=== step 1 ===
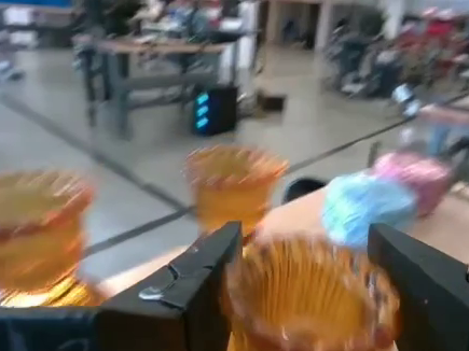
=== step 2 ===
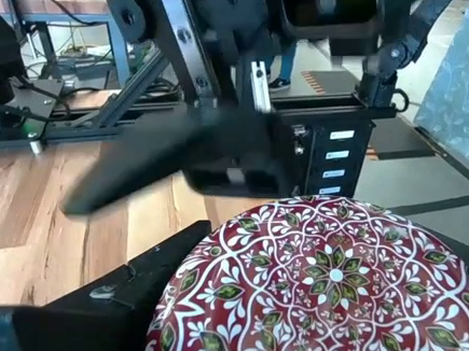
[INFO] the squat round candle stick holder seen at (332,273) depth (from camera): 0.06 m
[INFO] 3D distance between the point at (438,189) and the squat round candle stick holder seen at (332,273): 2.16 m
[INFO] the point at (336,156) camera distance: 0.66 m
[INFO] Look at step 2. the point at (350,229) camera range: 0.07 m
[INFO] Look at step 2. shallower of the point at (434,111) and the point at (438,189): the point at (438,189)
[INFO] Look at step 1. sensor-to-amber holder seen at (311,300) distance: 0.09 m
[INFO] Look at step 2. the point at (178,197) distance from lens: 0.46 m
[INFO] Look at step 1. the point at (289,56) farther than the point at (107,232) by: 3.12 m
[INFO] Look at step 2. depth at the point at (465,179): 1.97 m
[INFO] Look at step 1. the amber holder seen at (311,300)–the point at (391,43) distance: 4.97 m
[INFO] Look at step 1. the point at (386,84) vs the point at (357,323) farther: the point at (386,84)
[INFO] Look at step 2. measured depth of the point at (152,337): 0.06 m
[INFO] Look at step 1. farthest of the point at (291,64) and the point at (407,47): the point at (291,64)
